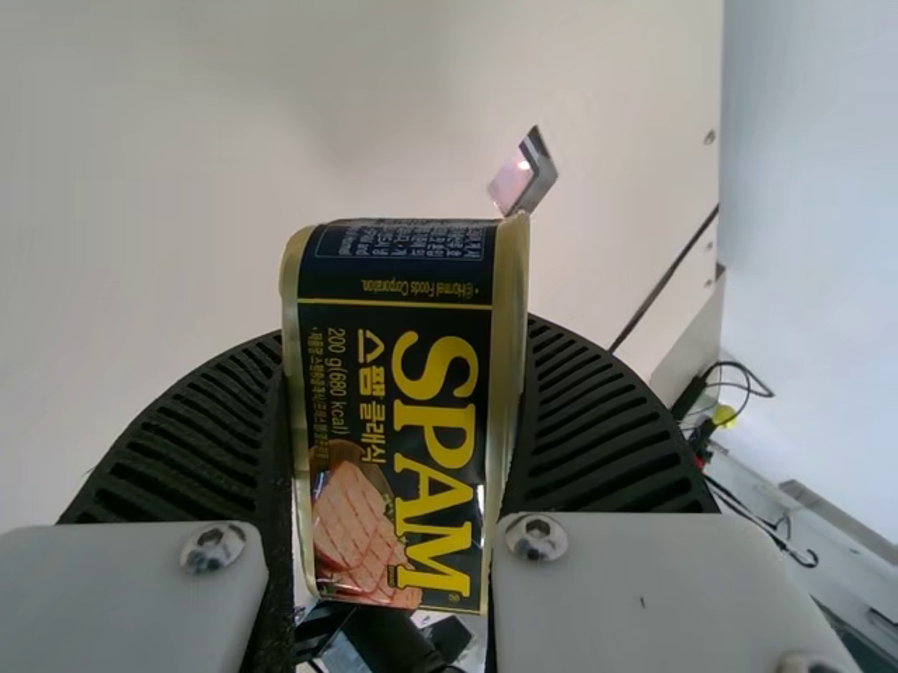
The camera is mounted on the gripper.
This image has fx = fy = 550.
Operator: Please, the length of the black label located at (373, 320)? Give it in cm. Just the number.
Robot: 8.4
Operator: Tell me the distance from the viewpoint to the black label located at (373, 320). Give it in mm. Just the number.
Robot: 104
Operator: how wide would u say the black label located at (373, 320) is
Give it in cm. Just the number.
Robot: 3.6
